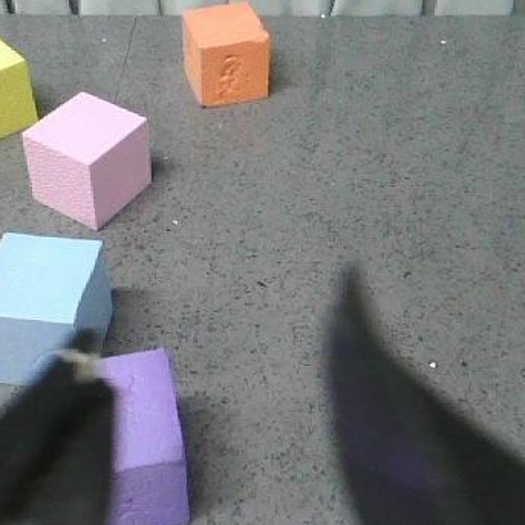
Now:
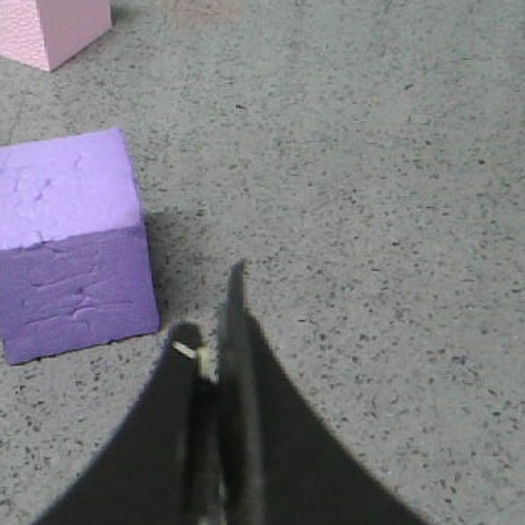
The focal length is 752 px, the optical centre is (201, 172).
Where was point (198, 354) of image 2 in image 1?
on the gripper
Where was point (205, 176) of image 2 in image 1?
[230, 360]
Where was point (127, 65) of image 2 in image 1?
[164, 227]
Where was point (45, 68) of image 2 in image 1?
[92, 227]
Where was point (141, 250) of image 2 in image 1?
[181, 475]
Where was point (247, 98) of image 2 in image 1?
[267, 275]
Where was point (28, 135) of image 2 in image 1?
hidden
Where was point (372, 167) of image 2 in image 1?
hidden
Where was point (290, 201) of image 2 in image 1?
[300, 393]
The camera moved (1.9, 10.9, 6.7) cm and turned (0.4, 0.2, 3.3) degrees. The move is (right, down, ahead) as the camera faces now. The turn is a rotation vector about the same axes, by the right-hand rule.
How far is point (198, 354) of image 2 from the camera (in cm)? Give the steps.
Match in image 1: it moves with the camera, so can't triangulate
Depth ~ 10.2 cm
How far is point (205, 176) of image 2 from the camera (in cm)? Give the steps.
Match in image 1: (230, 360)
Lens distortion: small
Without the rotation = (230, 360) rotated by (-0.4, -0.2, -3.3) degrees = (238, 364)
Shift in y = 364 - 176 = 188 px
Pixels from centre = 364 - 172 = 192 px
Depth = (focal length * move down - pixels from centre * move ahead) / shift = (752 * 10.9 - 192 * 6.7) / 188 = (8196.8 - 1286.4) / 188 = 6910.4 / 188 = 36.8 cm
